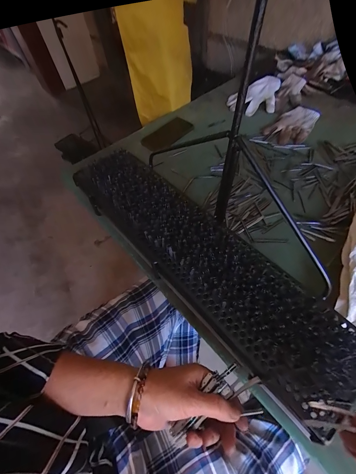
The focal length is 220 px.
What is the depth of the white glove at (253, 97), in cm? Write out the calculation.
Edge pixels: (229, 110), (280, 81)
Actual span ≈ 19.2 cm
Span in pixels = √((280 − 229)² + (110 − 81)²) = 59 px
Depth = focal length × actual span / span in pixels = 220 × 19.2 / 59 = 71.6 cm
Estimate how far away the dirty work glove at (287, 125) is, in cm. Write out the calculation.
Edge pixels: (277, 143), (318, 112)
Actual span ≈ 15.2 cm
Span in pixels = √((318 − 277)² + (143 − 112)²) = 51 px
Depth = focal length × actual span / span in pixels = 220 × 15.2 / 51 = 65.6 cm
